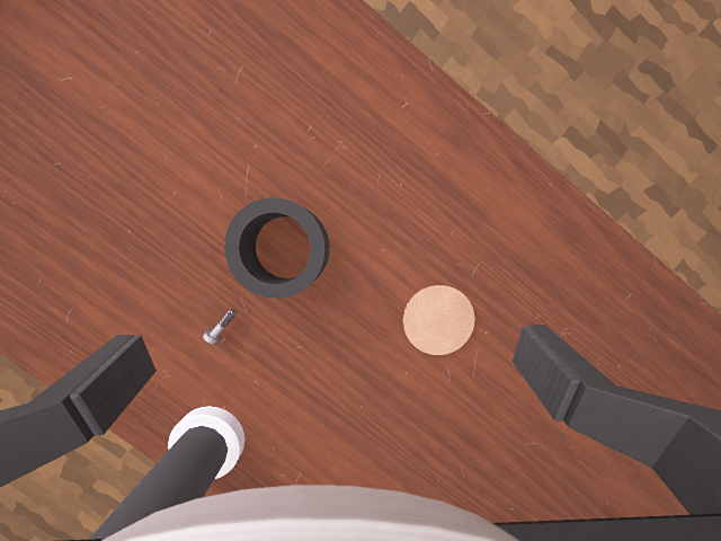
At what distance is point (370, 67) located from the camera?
326 millimetres

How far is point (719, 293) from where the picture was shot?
105.9 centimetres

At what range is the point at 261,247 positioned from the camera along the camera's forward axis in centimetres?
34.8

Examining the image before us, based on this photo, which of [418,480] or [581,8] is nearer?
[418,480]

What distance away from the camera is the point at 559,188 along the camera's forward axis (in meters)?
0.340

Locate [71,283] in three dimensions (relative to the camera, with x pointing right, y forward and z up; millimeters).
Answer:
(-362, 353, -16)

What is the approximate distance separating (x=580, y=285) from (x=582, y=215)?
0.086m

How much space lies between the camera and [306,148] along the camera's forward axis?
1.101 feet

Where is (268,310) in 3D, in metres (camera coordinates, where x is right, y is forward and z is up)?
(-0.116, 0.356, -0.051)

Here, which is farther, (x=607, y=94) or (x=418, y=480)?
(x=607, y=94)

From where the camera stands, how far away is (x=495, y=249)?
34.8 cm

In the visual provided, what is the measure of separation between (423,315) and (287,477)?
0.286 meters

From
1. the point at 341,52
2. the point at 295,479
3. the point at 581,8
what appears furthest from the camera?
the point at 581,8

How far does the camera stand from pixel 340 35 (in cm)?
32.3

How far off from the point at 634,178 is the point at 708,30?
1.742ft

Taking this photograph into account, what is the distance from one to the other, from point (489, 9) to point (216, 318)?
1.283 metres

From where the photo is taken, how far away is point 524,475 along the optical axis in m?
0.379
